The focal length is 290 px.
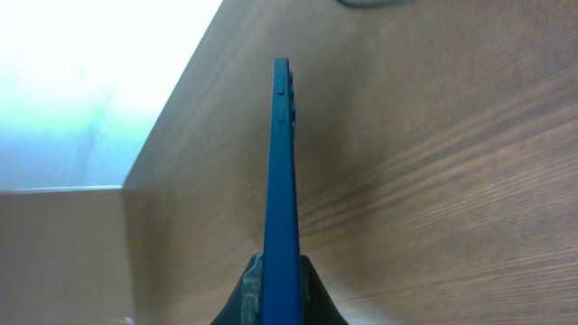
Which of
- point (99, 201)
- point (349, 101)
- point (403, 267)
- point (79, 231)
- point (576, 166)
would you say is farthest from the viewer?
point (99, 201)

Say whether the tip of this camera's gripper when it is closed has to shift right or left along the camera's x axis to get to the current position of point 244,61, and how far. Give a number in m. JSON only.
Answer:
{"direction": "left", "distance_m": 0.064}

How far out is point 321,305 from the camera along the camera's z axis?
2.41 inches

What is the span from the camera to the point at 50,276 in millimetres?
781

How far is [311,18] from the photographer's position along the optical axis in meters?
0.341

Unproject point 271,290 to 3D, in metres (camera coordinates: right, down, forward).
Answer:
(-0.003, 0.029, 0.066)

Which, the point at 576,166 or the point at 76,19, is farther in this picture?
the point at 76,19

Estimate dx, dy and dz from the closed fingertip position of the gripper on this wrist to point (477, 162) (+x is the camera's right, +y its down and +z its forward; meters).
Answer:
(0.138, -0.035, 0.115)

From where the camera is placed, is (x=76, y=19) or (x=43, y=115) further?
(x=43, y=115)

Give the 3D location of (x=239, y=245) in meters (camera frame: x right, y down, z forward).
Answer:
(-0.070, 0.125, 0.438)

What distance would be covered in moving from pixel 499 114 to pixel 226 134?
1.223 ft

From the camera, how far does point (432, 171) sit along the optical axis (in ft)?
0.765

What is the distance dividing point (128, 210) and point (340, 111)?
854mm

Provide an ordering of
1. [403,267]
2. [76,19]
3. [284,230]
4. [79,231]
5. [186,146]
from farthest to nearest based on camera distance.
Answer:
[79,231] > [186,146] > [76,19] > [403,267] > [284,230]

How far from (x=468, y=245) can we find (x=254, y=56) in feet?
1.153

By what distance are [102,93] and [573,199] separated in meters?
0.722

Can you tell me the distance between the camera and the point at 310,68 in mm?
340

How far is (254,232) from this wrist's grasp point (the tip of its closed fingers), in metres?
0.327

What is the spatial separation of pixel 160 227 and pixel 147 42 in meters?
0.415

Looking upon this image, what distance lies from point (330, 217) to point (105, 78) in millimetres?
531

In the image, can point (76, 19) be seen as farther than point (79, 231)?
No

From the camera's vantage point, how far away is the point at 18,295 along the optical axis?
2.399 ft

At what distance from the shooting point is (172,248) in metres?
0.640

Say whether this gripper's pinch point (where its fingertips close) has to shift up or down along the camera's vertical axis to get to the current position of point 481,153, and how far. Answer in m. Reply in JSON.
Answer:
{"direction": "up", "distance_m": 0.041}

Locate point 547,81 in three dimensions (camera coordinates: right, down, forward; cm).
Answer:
(16.4, -5.0, 18.2)

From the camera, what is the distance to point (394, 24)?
26.2cm

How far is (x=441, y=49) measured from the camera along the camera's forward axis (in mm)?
231
